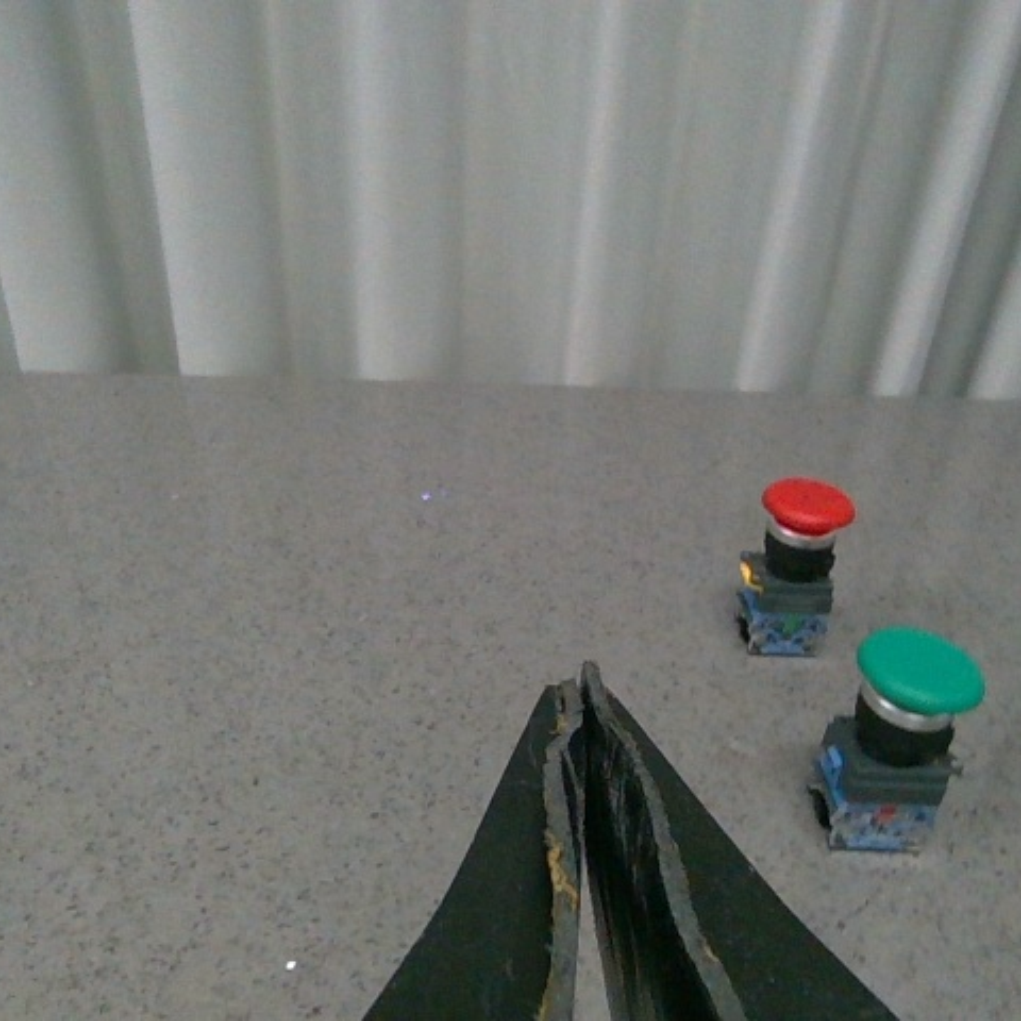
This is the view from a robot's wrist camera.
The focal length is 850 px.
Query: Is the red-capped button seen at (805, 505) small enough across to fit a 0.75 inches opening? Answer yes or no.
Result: no
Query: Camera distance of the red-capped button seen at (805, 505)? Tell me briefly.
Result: About 14.1 inches from the camera.
